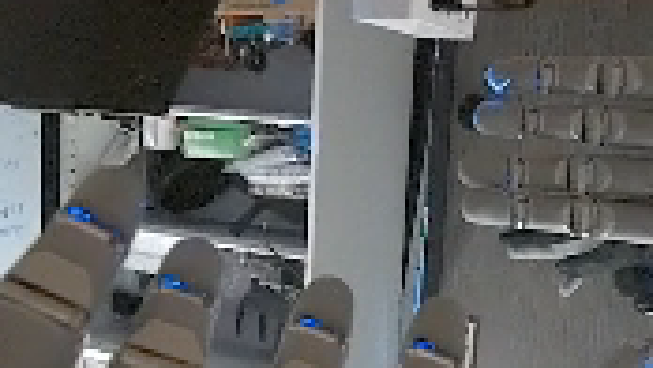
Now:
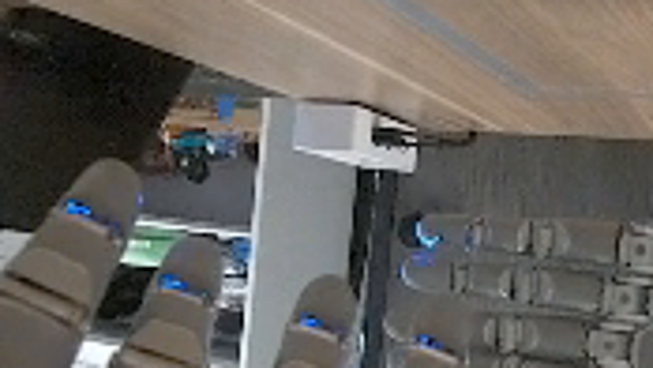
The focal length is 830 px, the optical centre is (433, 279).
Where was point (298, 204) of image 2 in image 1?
[357, 85]
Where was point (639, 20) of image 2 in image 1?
out of view
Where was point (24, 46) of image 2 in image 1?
out of view
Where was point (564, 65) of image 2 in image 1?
out of view
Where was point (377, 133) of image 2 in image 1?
out of view
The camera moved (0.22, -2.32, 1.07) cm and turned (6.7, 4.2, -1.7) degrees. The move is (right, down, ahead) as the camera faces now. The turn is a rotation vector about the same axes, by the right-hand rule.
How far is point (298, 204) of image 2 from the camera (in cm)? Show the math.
In image 1: (357, 85)
Lens distortion: small, but non-square pixels can throw off triangulation
Estimated depth ≈ 182.0 cm
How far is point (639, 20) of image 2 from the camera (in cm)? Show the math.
In image 1: out of view, so can't triangulate
Estimated depth ≈ 44.2 cm
